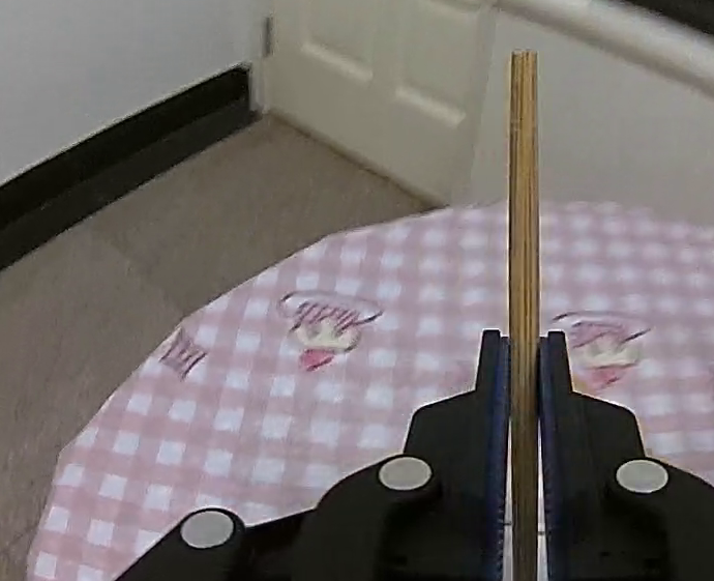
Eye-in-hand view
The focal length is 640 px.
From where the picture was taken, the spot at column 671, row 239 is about 39.3 cm away.
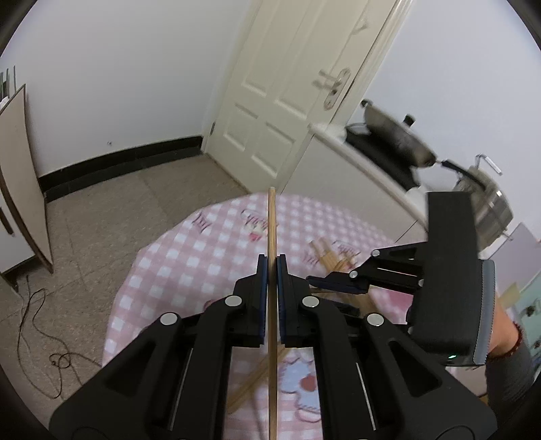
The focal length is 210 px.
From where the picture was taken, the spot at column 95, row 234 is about 77.8 cm away.
